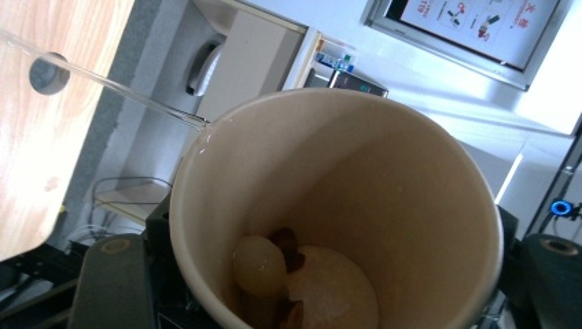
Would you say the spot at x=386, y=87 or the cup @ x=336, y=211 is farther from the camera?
Of the spot at x=386, y=87 and the cup @ x=336, y=211, the one sitting further away is the spot at x=386, y=87.
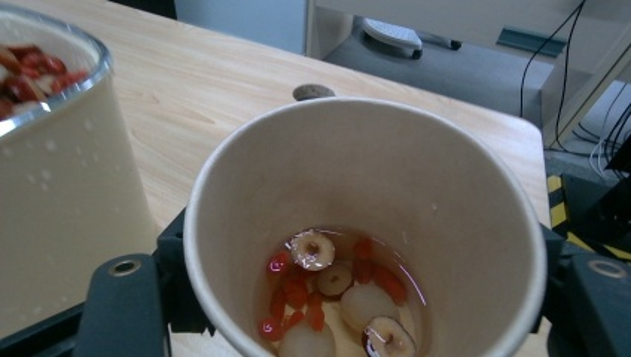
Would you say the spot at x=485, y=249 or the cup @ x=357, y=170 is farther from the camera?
Of the spot at x=485, y=249 and the cup @ x=357, y=170, the one sitting further away is the cup @ x=357, y=170.
